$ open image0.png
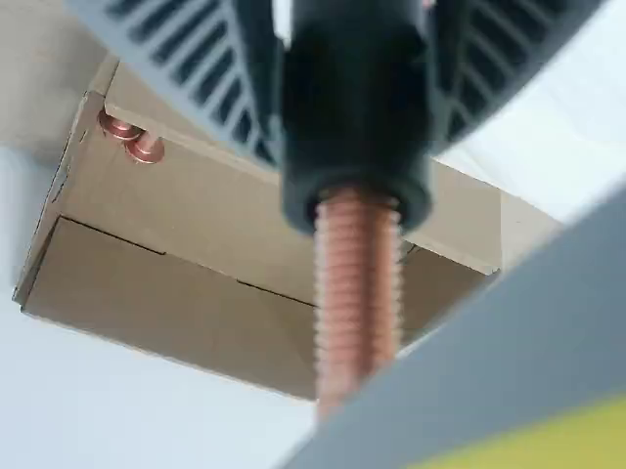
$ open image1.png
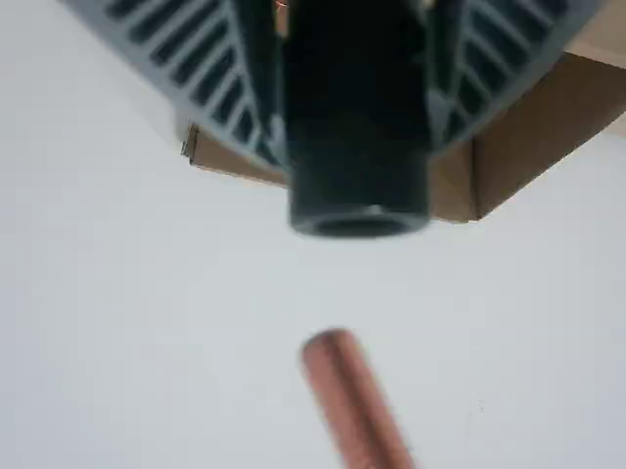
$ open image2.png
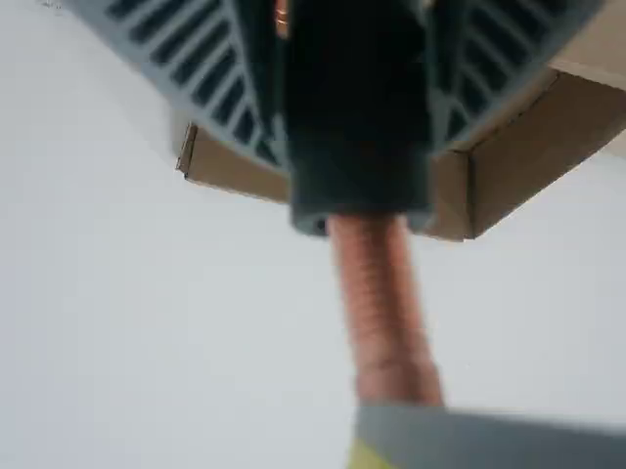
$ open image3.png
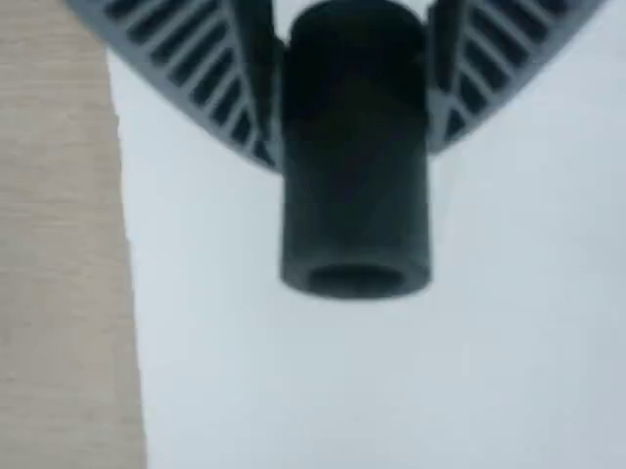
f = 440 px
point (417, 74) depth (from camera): 6.5cm
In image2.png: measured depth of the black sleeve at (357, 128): 7.6cm
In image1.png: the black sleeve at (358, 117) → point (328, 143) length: 0.6cm
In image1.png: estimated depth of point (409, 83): 7.6cm
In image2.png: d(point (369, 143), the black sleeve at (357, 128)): 0.3cm
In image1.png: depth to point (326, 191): 7.5cm
